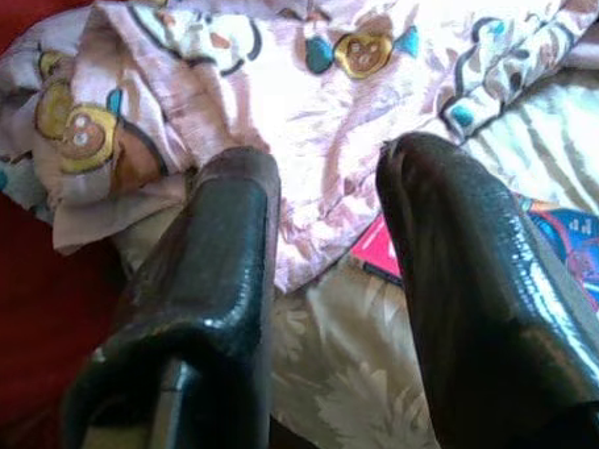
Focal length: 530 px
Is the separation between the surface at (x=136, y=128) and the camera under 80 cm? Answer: Yes
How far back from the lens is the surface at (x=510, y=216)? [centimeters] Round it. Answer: 7 cm
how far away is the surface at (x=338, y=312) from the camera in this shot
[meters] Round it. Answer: 0.50 m
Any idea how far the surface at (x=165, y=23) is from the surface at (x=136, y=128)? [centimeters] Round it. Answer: 14 cm
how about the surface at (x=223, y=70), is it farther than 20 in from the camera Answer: Yes
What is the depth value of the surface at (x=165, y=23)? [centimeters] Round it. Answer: 64 cm
